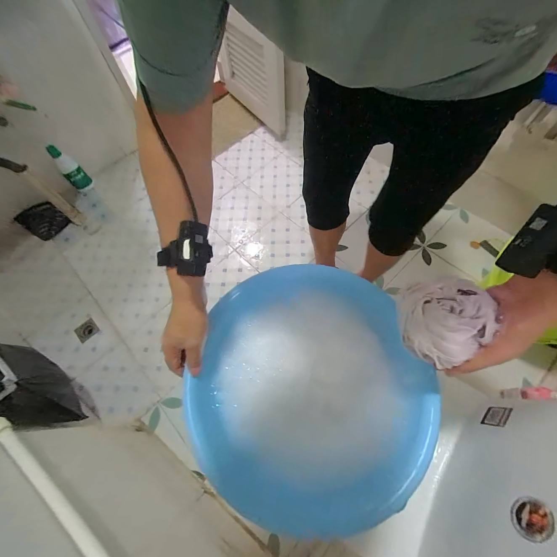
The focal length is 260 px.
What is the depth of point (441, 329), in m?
0.28
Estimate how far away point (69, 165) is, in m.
1.22
